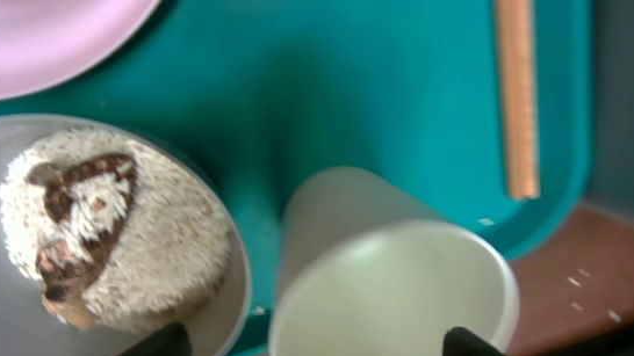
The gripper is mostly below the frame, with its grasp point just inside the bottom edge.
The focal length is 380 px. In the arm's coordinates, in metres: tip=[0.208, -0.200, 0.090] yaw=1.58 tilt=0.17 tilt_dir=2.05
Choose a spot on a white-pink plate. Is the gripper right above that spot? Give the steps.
White-pink plate: at (23, 44)
Where the gripper would land: (288, 218)
Offset right in the image ~ -0.090 m
Offset up in the image ~ 0.070 m
Image right, in the arm's axes = (cos(yaw), sin(yaw)) = (cos(1.58), sin(1.58)) = (-0.009, 1.000)
Image up, in the arm's axes = (-sin(yaw), cos(yaw)) = (-1.000, -0.009)
Move = offset right * image right + offset up * image up = -0.090 * (-0.009, 1.000) + 0.070 * (-1.000, -0.009) = (-0.069, -0.091) m
Goal = tip + move = (0.208, -0.200) + (-0.069, -0.091) = (0.139, -0.291) m
Distance to move = sqrt((-0.069)**2 + (-0.091)**2) = 0.114 m
Lined up (within 0.02 m)? 0.114 >= 0.02, so no
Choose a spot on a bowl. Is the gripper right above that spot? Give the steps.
Bowl: at (21, 353)
Where the gripper would land: (288, 218)
Offset right in the image ~ -0.114 m
Offset up in the image ~ -0.050 m
Image right, in the arm's axes = (cos(yaw), sin(yaw)) = (cos(1.58), sin(1.58)) = (-0.009, 1.000)
Image up, in the arm's axes = (-sin(yaw), cos(yaw)) = (-1.000, -0.009)
Move = offset right * image right + offset up * image up = -0.114 * (-0.009, 1.000) + (-0.050) * (-1.000, -0.009) = (0.051, -0.114) m
Goal = tip + move = (0.208, -0.200) + (0.051, -0.114) = (0.259, -0.314) m
Distance to move = sqrt(0.051**2 + (-0.114)**2) = 0.125 m
Lined up (within 0.02 m)? 0.125 >= 0.02, so no
